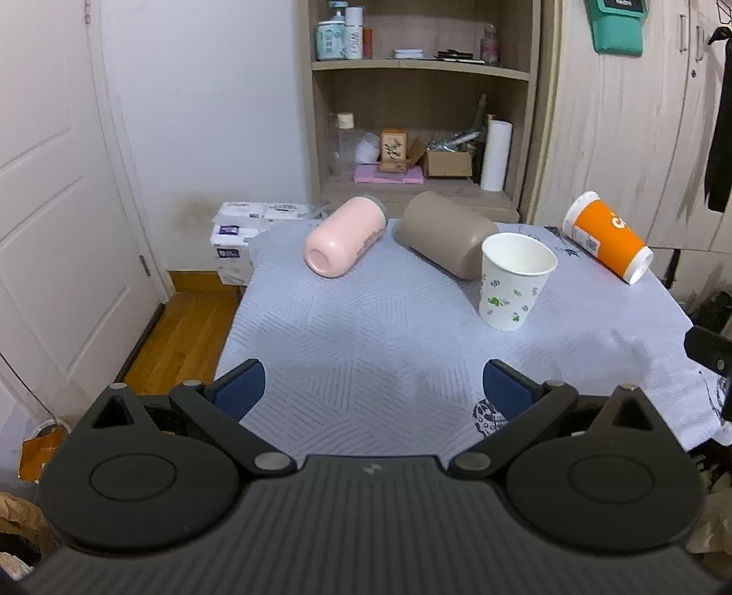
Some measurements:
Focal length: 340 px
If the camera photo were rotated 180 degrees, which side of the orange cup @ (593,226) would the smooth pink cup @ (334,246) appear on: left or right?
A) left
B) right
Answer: B
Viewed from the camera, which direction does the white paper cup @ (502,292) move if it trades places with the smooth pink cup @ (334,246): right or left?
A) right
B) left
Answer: B
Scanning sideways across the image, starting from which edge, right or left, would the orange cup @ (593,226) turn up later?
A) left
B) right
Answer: A
